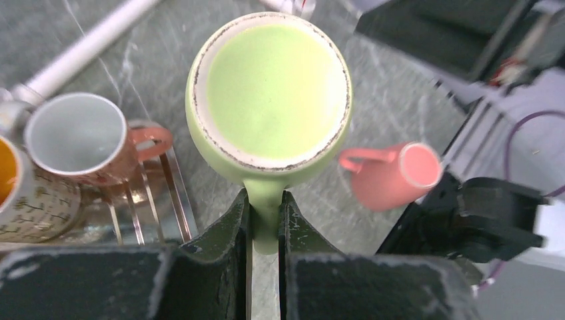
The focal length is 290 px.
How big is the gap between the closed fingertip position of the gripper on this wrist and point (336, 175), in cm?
28.7

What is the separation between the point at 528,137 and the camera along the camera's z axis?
0.530m

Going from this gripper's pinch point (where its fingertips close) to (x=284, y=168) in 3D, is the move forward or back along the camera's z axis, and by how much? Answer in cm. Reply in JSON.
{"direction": "back", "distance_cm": 5.3}

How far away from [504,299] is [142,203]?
0.531 m

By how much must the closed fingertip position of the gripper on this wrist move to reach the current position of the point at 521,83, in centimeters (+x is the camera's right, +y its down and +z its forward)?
(13.4, -5.9, 0.2)

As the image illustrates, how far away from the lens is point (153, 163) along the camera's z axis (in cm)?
36.7

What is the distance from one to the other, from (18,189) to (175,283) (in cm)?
27.2

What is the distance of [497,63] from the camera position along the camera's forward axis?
0.475 feet

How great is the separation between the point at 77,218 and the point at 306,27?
0.355 meters

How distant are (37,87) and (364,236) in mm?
454

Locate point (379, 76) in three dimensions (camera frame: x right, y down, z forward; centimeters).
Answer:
(16.9, -14.8, 49.6)

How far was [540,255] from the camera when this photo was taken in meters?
0.282

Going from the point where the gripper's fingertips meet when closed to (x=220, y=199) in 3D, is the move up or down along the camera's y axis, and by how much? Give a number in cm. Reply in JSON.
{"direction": "down", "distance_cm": 3.2}

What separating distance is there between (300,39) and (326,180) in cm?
33.0

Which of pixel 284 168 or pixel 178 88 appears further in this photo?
pixel 178 88

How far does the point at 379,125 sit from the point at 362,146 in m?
0.053

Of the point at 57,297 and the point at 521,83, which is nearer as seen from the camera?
the point at 57,297

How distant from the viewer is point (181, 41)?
0.428m

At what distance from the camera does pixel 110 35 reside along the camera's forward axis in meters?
0.386

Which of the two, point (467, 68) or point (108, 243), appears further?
point (108, 243)

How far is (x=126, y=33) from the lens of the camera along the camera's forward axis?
411mm

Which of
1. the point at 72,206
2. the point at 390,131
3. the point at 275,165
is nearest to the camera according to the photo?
the point at 275,165

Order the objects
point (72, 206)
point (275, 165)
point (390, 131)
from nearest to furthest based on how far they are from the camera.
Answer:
point (275, 165) < point (72, 206) < point (390, 131)

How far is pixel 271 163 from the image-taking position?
9.6 cm

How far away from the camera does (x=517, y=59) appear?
14.4cm

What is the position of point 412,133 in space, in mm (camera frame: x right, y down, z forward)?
(217, -48, 478)

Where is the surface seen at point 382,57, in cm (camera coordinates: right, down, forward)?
(17.9, -18.6, 51.1)
